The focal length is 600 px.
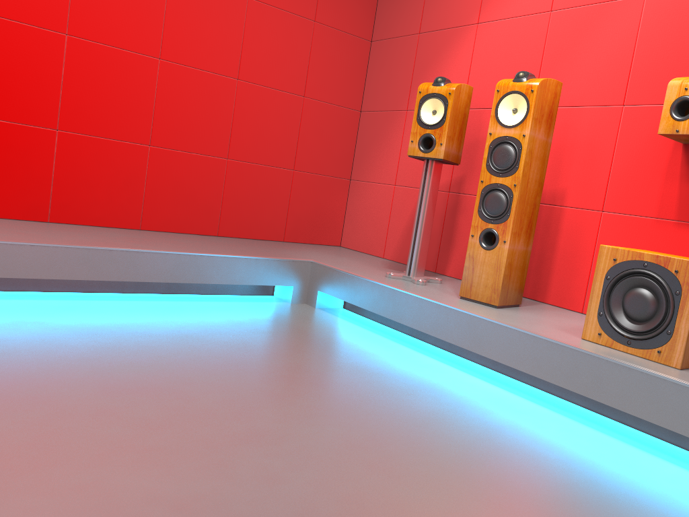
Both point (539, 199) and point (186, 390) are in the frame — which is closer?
point (186, 390)

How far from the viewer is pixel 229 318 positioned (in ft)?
9.12

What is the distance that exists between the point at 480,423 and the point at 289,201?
2.55 m

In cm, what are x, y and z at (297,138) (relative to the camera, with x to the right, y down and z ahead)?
(-32, -82, 409)

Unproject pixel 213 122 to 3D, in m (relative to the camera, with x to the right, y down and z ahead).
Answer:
(-0.81, -0.84, 3.71)

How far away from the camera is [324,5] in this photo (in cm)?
402

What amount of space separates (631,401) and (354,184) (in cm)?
279

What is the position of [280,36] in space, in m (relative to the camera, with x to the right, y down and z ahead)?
(-0.42, -1.44, 3.87)

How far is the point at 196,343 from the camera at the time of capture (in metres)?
2.29

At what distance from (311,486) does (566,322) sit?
1629 mm

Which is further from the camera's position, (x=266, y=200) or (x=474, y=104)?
(x=266, y=200)

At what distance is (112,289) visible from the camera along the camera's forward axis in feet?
9.59

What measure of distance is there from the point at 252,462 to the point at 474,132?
261 cm

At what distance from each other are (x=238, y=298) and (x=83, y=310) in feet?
2.96

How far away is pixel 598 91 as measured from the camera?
2.89 meters

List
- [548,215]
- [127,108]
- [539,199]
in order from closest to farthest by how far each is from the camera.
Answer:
[539,199] → [548,215] → [127,108]

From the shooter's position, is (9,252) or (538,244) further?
(538,244)

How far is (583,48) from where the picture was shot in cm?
297

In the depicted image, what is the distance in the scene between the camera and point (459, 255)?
11.6 ft

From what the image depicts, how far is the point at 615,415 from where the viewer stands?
7.03 ft

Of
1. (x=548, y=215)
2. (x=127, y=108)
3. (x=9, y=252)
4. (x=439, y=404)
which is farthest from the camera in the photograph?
(x=127, y=108)

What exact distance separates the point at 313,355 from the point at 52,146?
76.0 inches

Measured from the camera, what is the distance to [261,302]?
3239 mm
